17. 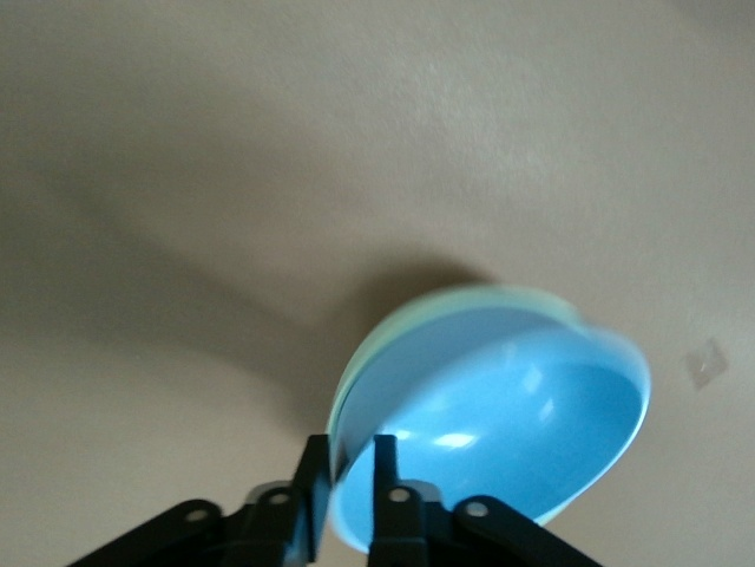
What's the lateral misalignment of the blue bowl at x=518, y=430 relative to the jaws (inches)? right by 3.3
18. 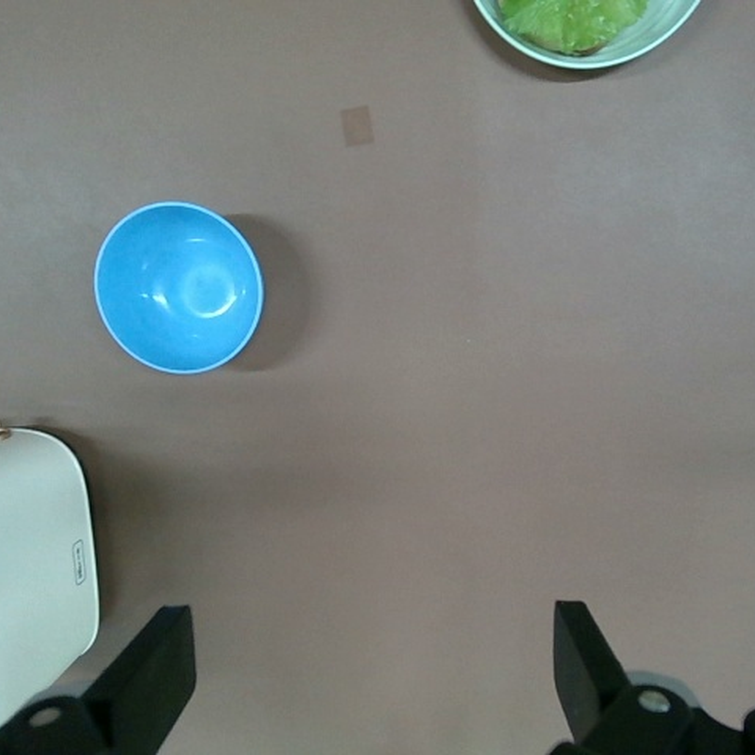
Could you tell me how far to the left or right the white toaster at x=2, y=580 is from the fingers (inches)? left by 11.7
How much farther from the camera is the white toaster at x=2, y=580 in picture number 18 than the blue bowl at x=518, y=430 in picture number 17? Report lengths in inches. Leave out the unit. 8.2
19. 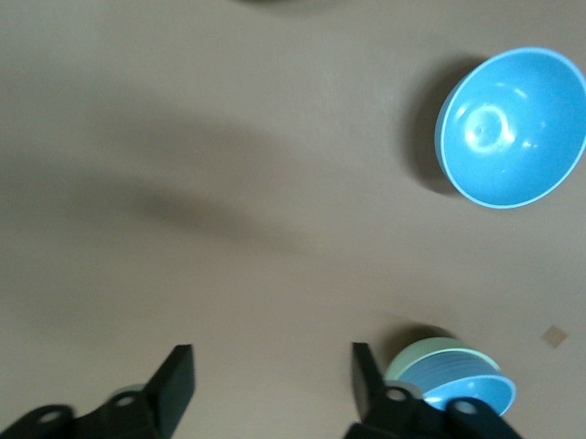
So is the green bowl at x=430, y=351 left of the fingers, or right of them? right
